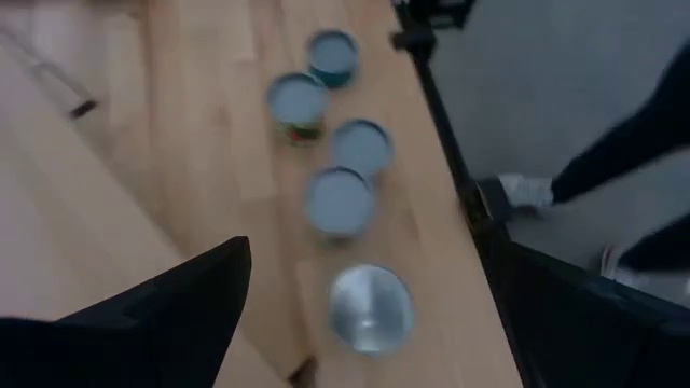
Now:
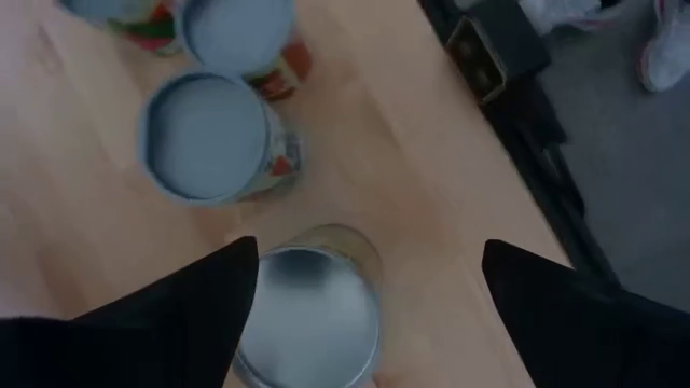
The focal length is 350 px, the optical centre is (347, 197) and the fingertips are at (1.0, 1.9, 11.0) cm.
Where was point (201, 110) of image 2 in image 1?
[338, 186]
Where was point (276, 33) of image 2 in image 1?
[380, 159]
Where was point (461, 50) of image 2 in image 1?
[470, 200]
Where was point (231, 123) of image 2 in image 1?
[352, 198]
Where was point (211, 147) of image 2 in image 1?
[337, 207]
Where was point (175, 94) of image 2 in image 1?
[328, 174]
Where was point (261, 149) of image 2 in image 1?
[364, 217]
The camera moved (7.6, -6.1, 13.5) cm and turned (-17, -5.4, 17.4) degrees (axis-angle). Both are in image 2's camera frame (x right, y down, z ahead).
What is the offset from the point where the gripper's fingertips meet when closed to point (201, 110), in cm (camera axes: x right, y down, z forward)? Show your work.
Match in image 1: (338, 186)
Lens distortion: small
Without the rotation = (338, 186) rotated by (17, 5.4, -17.4) degrees = (352, 78)
Parallax in x = 352 − 201 = 151 px
Pixels from centre = 352 − 347 = 5 px
Depth = (focal length × move right − pixels from centre × move ahead) ÷ parallax = (350 × 7.6 − 5 × 13.5) ÷ 151 = (2660 − 67.5) ÷ 151 = 2592.5 ÷ 151 = 17.2 cm
Right of the camera = (x − centre x) × depth ÷ focal length = (201 − 347) × 17.2 ÷ 350 = -7.2 cm
Down from the camera = (y − centre y) × depth ÷ focal length = (110 − 197) × 17.2 ÷ 350 = -4.3 cm
From the fingertips = (right, down, depth) − fingertips = (-7.2, -4.3, 17.2) − (1.0, 1.9, 11.0) = (-8.2, -6.2, 6.2) cm
Between the fingers? no
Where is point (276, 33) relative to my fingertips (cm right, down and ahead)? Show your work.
Match in image 1: (380, 159)
Lens distortion: small
Without the rotation = (380, 159) rotated by (17, 5.4, -17.4) degrees = (387, 33)
Parallax in x = 387 − 276 = 111 px
Pixels from centre = 387 − 347 = 40 px
Depth = (focal length × move right − pixels from centre × move ahead) ÷ parallax = (350 × 7.6 − 40 × 13.5) ÷ 111 = (2660 − 540) ÷ 111 = 2120 ÷ 111 = 19.1 cm
Right of the camera = (x − centre x) × depth ÷ focal length = (276 − 347) × 19.1 ÷ 350 = -3.9 cm
Down from the camera = (y − centre y) × depth ÷ focal length = (33 − 197) × 19.1 ÷ 350 = -8.9 cm
From the fingertips = (right, down, depth) − fingertips = (-3.9, -8.9, 19.1) − (1.0, 1.9, 11.0) = (-4.9, -10.8, 8.1) cm
Between the fingers? no
